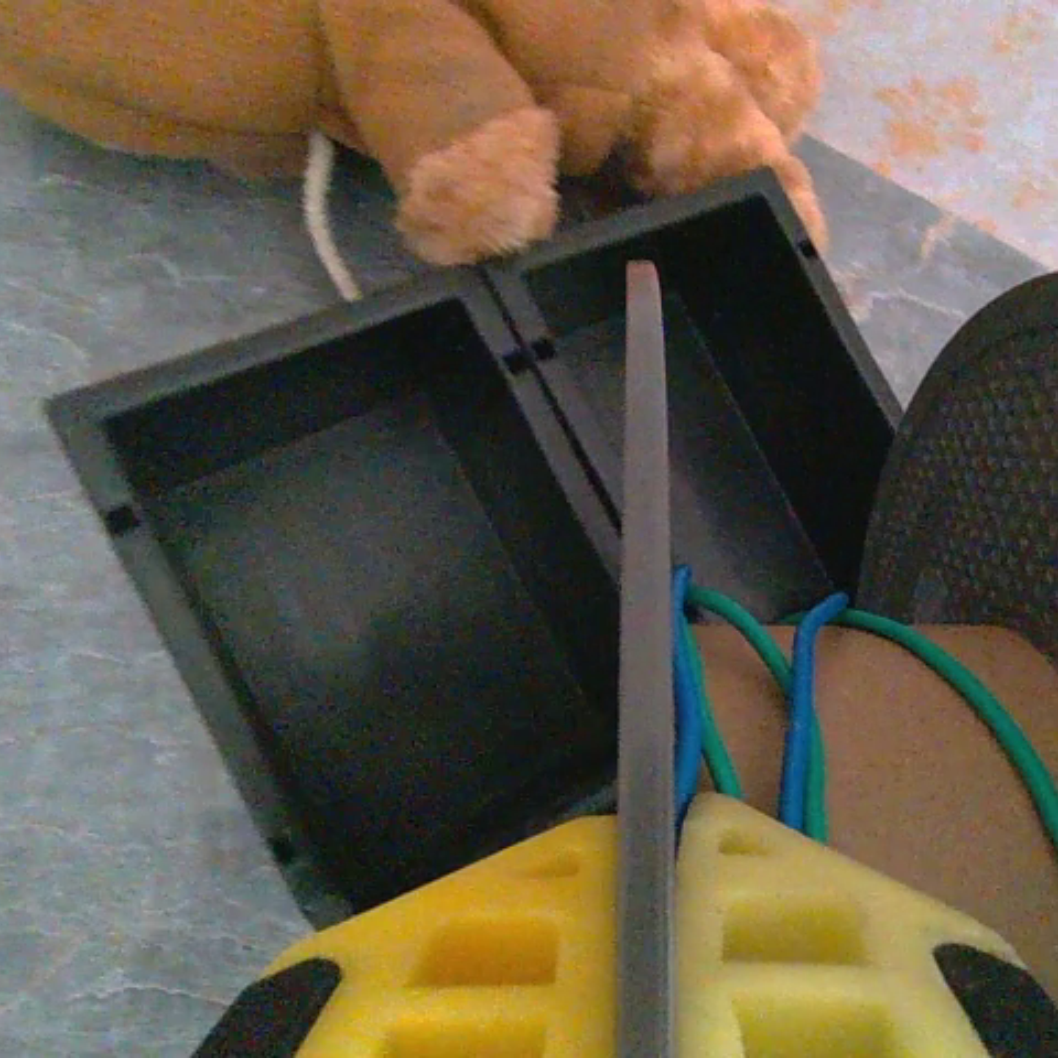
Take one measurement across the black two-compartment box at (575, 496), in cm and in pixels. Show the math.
Actual span ≈ 23.8 cm
Edges: (178, 666), (877, 368)
Span in pixels = √((877 - 178)² + (666 - 368)²) = 760 px
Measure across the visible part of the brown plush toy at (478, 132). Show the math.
Actual span ≈ 26.9 cm
Edges: (78, 132), (796, 132)
Span in pixels = 796 - 78 = 718 px
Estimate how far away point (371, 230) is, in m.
0.33
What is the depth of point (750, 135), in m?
0.32
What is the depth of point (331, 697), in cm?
28.9
